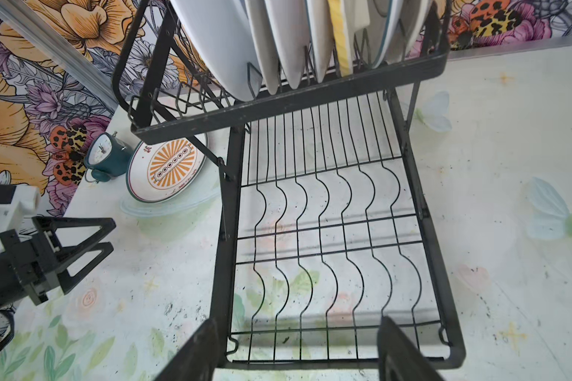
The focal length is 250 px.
Right or left? Which way must the small teal alarm clock at x=107, y=161 be moved for it to appear horizontally centred in the photo?
Right.
Is the small teal alarm clock at x=107, y=161 less than 20 cm in width? Answer yes or no.
Yes.
